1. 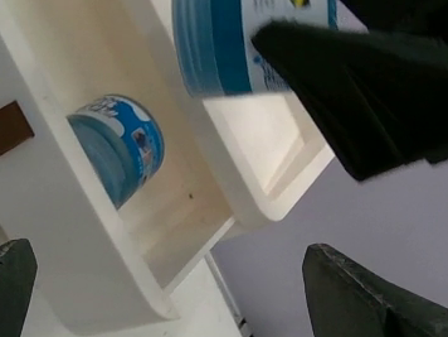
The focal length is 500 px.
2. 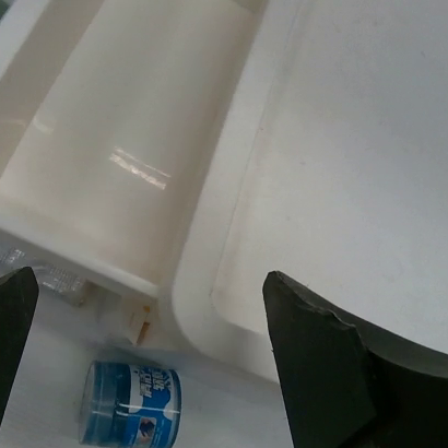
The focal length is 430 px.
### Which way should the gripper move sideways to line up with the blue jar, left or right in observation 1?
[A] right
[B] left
[B]

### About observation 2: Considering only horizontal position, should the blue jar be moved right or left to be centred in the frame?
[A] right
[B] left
[A]

